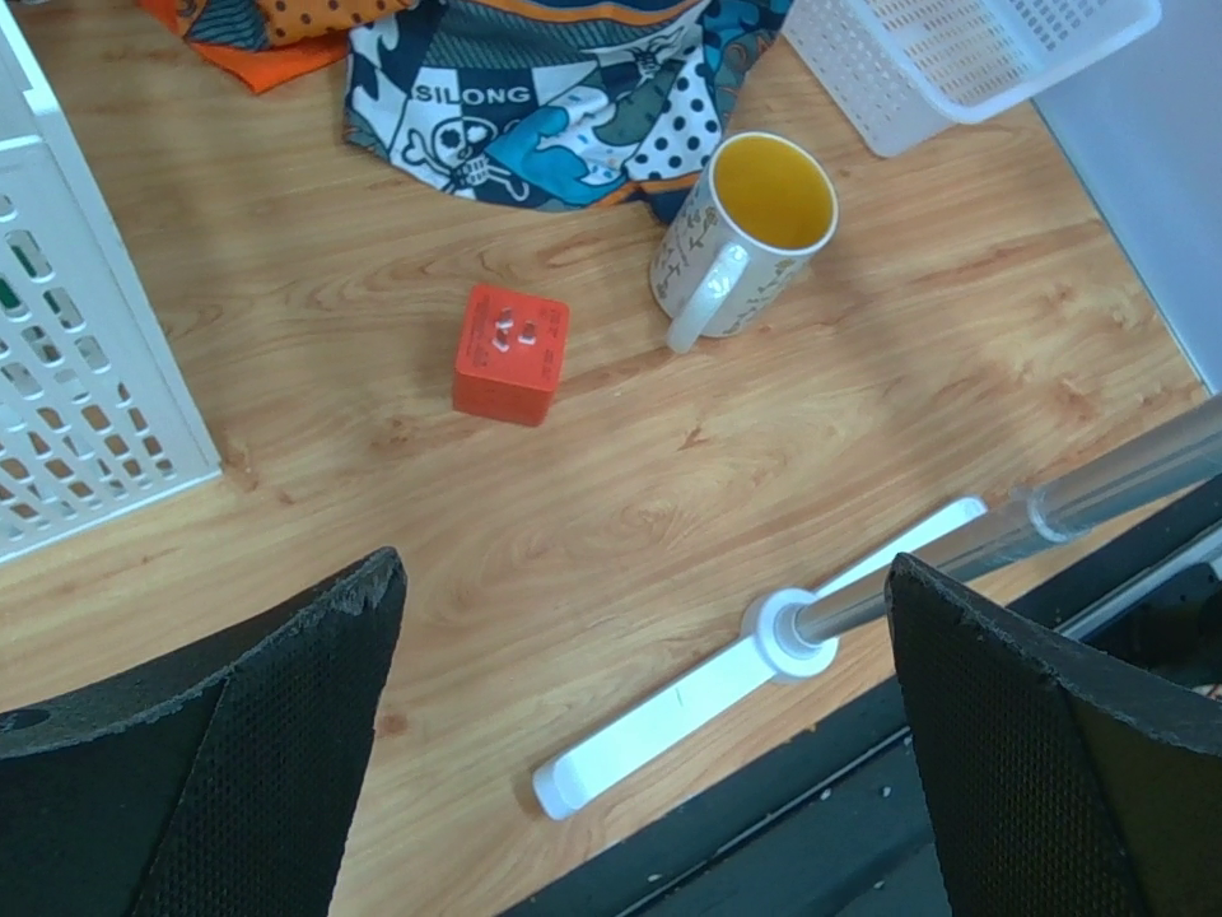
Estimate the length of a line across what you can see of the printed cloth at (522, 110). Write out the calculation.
True span ≈ 26.9 cm
Edge pixels: (345, 110), (731, 110)
Apparent span = 731 − 345 = 386 px
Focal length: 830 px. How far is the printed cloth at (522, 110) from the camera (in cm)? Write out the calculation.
Distance from the camera = focal length × true span ÷ apparent span = 830 × 26.9 ÷ 386 = 57.8 cm
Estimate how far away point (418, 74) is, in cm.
55.7
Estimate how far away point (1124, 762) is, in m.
0.076
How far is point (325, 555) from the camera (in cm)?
47.2
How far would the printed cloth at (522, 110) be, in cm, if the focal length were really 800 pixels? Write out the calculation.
Distance from the camera = focal length × true span ÷ apparent span = 800 × 26.9 ÷ 386 = 55.8 cm
